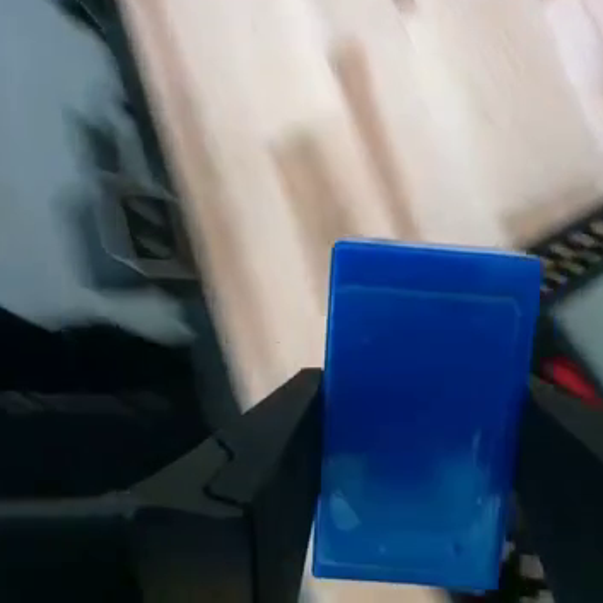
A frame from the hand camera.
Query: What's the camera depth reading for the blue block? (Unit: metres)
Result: Its depth is about 0.093 m.
